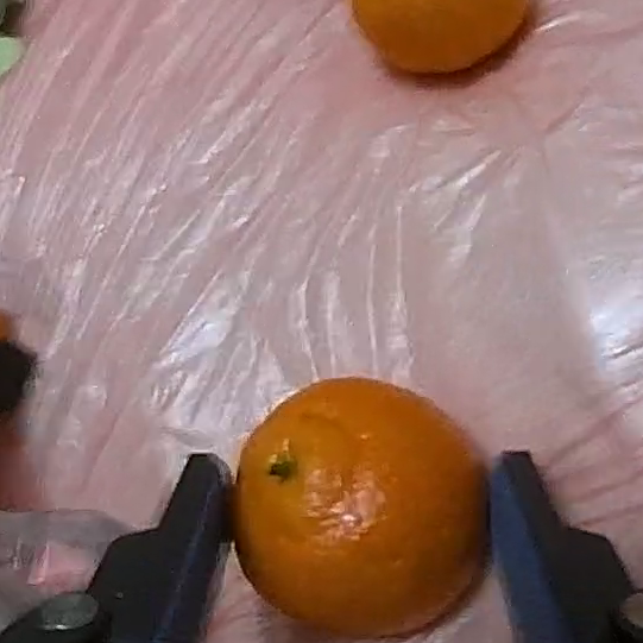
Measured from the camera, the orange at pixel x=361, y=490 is 103 mm away.
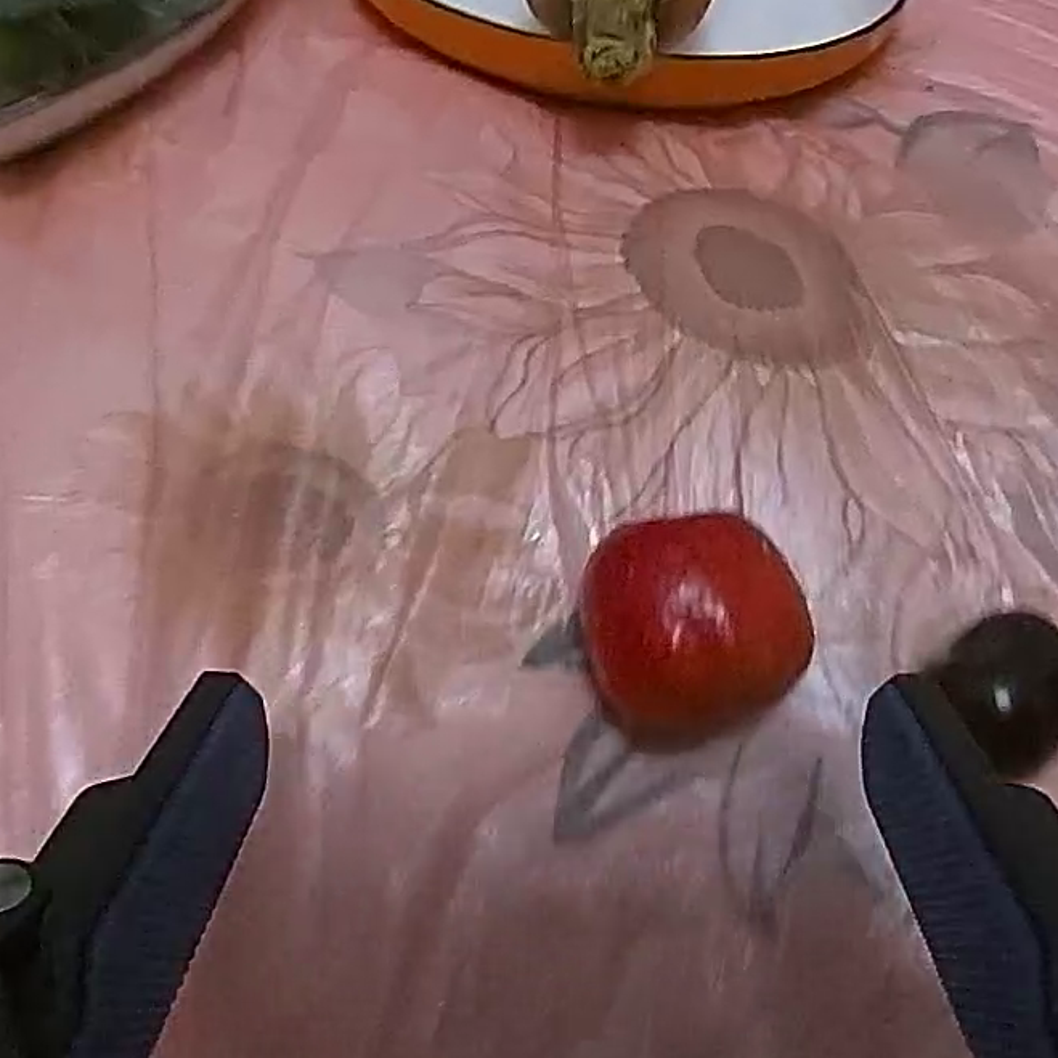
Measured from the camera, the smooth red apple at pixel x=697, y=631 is 135 mm away.
